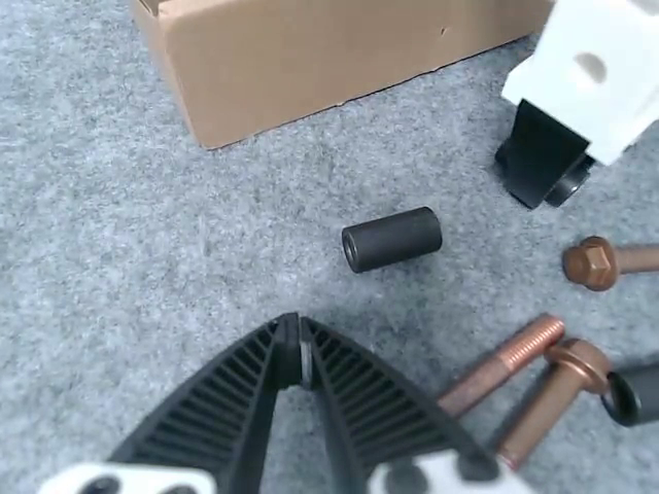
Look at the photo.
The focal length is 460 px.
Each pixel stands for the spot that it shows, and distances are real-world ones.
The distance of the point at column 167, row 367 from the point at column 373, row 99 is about 0.148 m.
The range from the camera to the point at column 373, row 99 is 0.220 m.
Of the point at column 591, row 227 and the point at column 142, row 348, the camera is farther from the point at column 591, row 227.
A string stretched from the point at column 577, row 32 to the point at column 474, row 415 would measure 0.122 m.
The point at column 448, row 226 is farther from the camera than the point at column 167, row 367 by 0.028 m.
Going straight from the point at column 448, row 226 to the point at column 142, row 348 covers 0.126 m.
